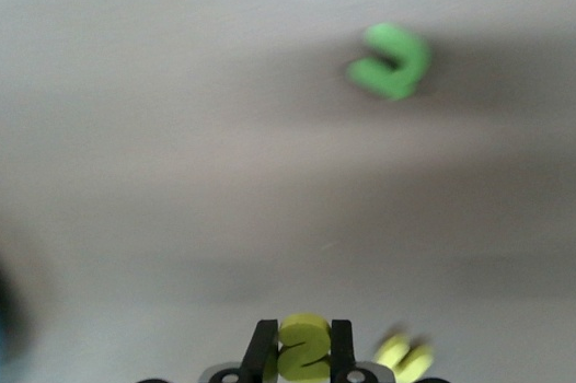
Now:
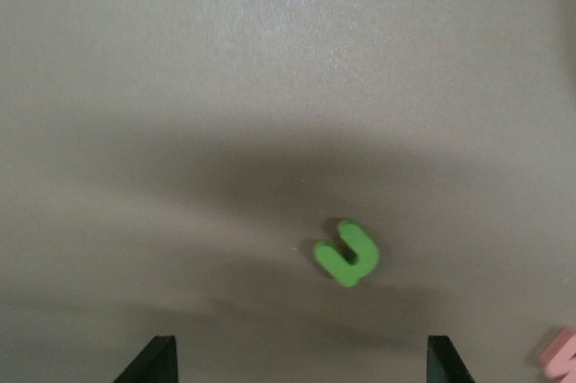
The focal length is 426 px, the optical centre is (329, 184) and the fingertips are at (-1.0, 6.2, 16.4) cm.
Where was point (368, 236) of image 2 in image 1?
[409, 31]
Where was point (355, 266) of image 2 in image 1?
[403, 71]
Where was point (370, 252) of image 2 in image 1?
[417, 48]
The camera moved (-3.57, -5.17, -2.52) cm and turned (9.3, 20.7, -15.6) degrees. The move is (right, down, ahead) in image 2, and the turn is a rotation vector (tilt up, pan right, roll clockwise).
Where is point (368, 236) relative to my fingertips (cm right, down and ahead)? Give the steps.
Same point in image 1: (409, 31)
Lens distortion: small
With the camera's turn undone = (409, 31) rotated by (-9.3, -20.7, 15.6) degrees = (282, 112)
Parallax in y = 112 − 236 = -124 px
Pixels from centre = 112 − 184 = -72 px
Depth = (focal length × move down − pixels from centre × move ahead) / parallax = (426 × (-5.17) − (-72) × (-2.52)) / (-124) = (-2202.42 − 181.44) / (-124) = -2383.86 / (-124) = 19.2 cm
Right of the camera = (x − centre x) × depth / focal length = (368 − 329) × 19.2 / 426 = 1.8 cm
Down from the camera = (y − centre y) × depth / focal length = (236 − 184) × 19.2 / 426 = 2.3 cm
From the fingertips = (right, down, depth) − fingertips = (1.8, 2.3, 19.2) − (-1.0, 6.2, 16.4) = (2.8, -3.9, 2.8) cm
Between the fingers? no
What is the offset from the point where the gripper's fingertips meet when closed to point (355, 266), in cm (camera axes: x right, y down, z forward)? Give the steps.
Same point in image 1: (403, 71)
Lens distortion: small
With the camera's turn undone = (403, 71) rotated by (-9.3, -20.7, 15.6) degrees = (267, 145)
Parallax in y = 145 − 266 = -121 px
Pixels from centre = 145 − 184 = -39 px
Depth = (focal length × move down − pixels from centre × move ahead) / parallax = (426 × (-5.17) − (-39) × (-2.52)) / (-121) = (-2202.42 − 98.28) / (-121) = -2300.7 / (-121) = 19.0 cm
Right of the camera = (x − centre x) × depth / focal length = (355 − 329) × 19.0 / 426 = 1.2 cm
Down from the camera = (y − centre y) × depth / focal length = (266 − 184) × 19.0 / 426 = 3.7 cm
From the fingertips = (right, down, depth) − fingertips = (1.2, 3.7, 19.0) − (-1.0, 6.2, 16.4) = (2.2, -2.5, 2.6) cm
Between the fingers? no
